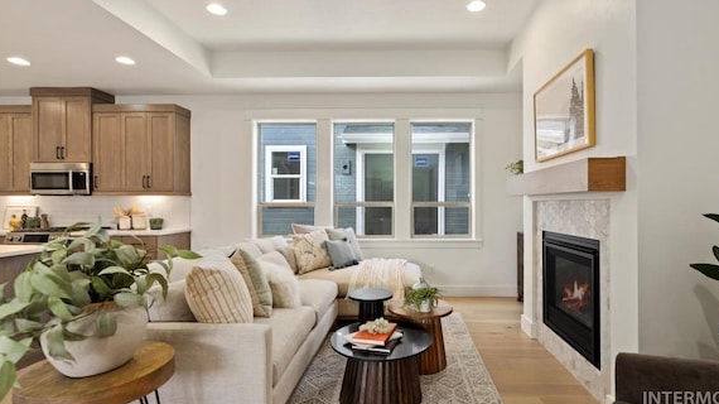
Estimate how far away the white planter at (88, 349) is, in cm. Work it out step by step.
Edges: (45, 358), (148, 323)
Real span ≈ 38.4 cm
Span in the image = sqrt((148 - 45)^2 + (358 - 323)^2) = 109 px
Focal length ≈ 380 px
Depth = focal length * real span / span in the image = 380 * 38.4 / 109 = 133.9 cm
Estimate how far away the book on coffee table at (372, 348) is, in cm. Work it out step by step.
Edges: (344, 345), (402, 337)
Real span ≈ 33.3 cm
Span in the image = sqrt((402 - 344)^2 + (345 - 337)^2) = 59 px
Depth = focal length * real span / span in the image = 380 * 33.3 / 59 = 214.5 cm
